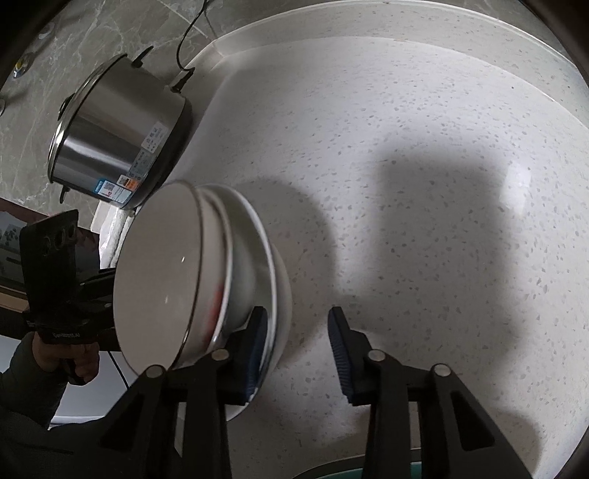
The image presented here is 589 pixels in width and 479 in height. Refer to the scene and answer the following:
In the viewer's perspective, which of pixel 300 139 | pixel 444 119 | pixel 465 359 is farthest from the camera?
pixel 300 139

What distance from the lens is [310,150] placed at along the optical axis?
16.6 cm

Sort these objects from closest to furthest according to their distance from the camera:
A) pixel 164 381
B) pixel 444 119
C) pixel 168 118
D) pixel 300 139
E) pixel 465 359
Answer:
pixel 164 381 < pixel 465 359 < pixel 444 119 < pixel 300 139 < pixel 168 118

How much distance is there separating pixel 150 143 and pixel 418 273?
326mm

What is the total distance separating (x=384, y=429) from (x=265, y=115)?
0.260 metres

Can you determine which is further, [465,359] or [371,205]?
[371,205]

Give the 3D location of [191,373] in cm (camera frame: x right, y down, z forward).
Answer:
(-3.7, 4.2, 6.8)

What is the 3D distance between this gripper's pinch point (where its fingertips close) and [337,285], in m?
0.031

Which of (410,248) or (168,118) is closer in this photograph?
(410,248)

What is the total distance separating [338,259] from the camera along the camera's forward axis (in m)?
0.136

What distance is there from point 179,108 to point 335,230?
294mm

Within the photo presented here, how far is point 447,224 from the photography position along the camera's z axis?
108 millimetres

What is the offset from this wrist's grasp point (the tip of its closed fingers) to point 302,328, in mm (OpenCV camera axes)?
(4, 9, 9)

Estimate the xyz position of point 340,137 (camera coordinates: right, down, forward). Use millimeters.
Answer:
(35, -90, 155)

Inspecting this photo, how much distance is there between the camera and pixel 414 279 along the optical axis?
112mm

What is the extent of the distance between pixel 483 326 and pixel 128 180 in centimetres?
39.3

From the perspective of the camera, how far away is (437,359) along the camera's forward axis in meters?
0.095

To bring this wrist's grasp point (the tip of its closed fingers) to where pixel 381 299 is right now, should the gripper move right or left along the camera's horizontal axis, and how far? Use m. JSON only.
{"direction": "right", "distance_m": 0.047}

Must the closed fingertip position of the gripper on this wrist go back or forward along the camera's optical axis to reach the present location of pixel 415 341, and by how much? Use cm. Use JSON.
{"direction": "back", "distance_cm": 2.5}

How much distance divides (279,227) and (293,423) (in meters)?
0.140

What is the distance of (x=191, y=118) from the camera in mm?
286

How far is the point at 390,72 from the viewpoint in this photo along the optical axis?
5.68 inches

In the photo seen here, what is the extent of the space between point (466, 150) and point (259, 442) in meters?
0.256

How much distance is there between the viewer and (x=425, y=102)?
12.5 cm

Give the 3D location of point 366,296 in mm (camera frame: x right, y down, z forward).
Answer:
(40, 23, 124)

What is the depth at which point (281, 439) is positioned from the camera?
0.124m

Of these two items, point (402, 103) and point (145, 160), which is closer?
point (402, 103)
